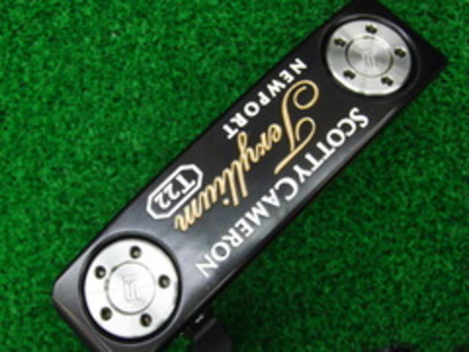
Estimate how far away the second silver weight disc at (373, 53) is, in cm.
14.5
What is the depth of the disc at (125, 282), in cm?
12.9
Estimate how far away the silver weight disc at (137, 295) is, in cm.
12.9
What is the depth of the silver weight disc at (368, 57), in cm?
14.5
